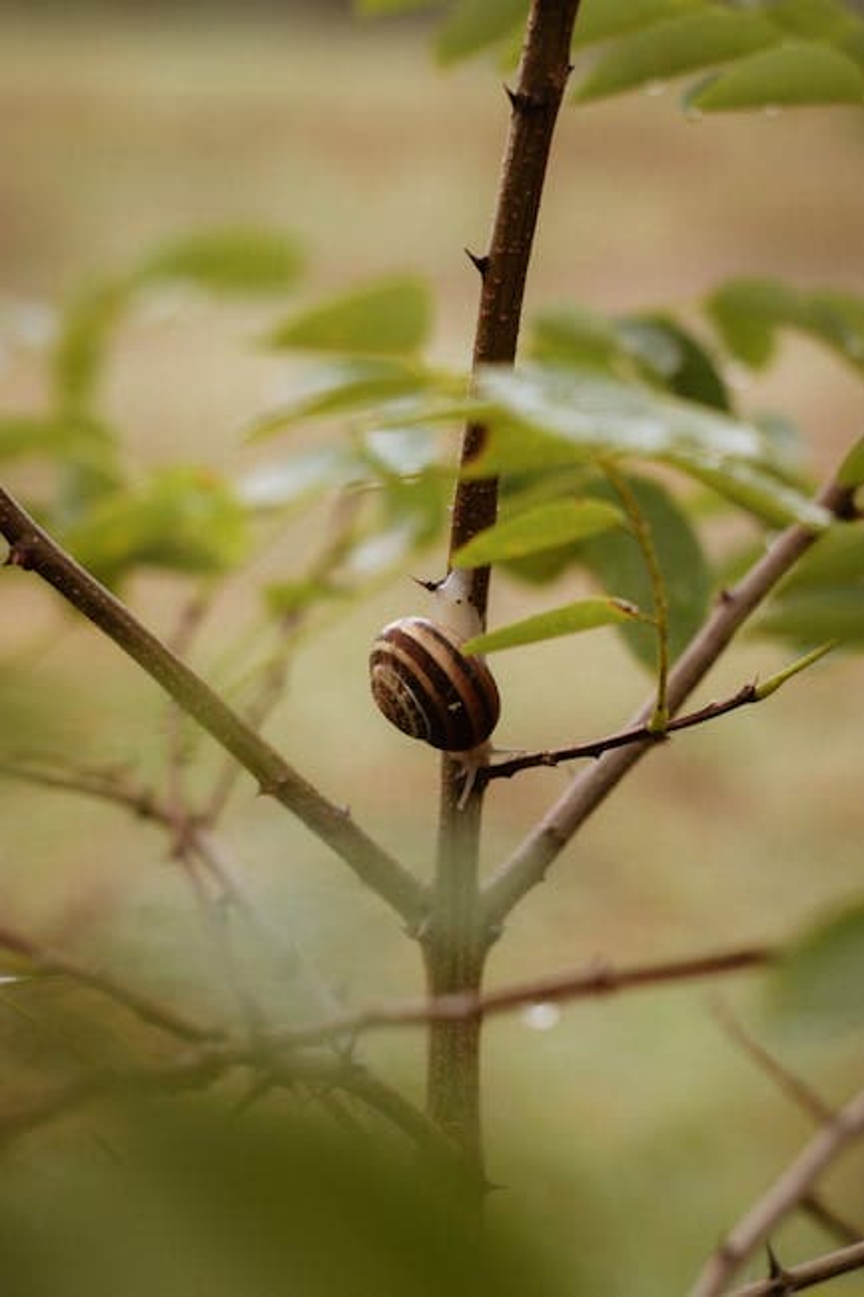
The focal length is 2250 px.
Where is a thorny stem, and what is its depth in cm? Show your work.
Position in the image: (679, 691)
Endpoints: (487, 922), (843, 487)
Size in the image = √((843 - 487)² + (922 - 487)²) = 562 px
Actual size ≈ 9.3 cm
Distance = focal length · actual size / size in the image = 2250 · 9.3 / 562 = 37.2 cm
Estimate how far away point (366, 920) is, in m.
0.419
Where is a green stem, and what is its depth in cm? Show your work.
Position in the image: (655, 591)
Endpoints: (609, 463), (665, 729)
Size in the image = √((665 - 609)² + (729 - 463)²) = 272 px
Actual size ≈ 3.7 cm
Distance = focal length · actual size / size in the image = 2250 · 3.7 / 272 = 30.6 cm
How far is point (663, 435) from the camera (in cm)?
25.7
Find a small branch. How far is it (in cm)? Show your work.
Position in the image: (531, 992)
Endpoints: (280, 1036), (775, 952)
Size in the image = √((775 - 280)² + (1036 - 952)²) = 502 px
Actual size ≈ 5.9 cm
Distance = focal length · actual size / size in the image = 2250 · 5.9 / 502 = 26.4 cm
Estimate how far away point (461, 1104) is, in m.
0.358
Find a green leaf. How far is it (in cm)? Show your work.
Position in the image: (611, 416)
Endpoints: (479, 390), (763, 445)
Size in the image = √((763 - 479)² + (445 - 390)²) = 289 px
Actual size ≈ 3.3 cm
Distance = focal length · actual size / size in the image = 2250 · 3.3 / 289 = 25.7 cm
